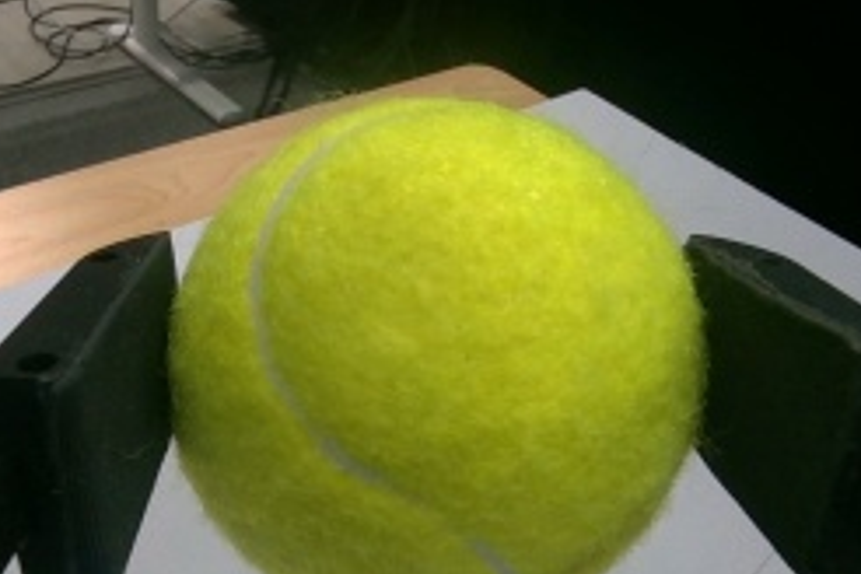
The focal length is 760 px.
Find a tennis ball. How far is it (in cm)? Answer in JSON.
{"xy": [435, 365], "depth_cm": 8.4}
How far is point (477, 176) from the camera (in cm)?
8.9
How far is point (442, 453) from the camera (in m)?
0.084
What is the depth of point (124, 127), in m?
1.745
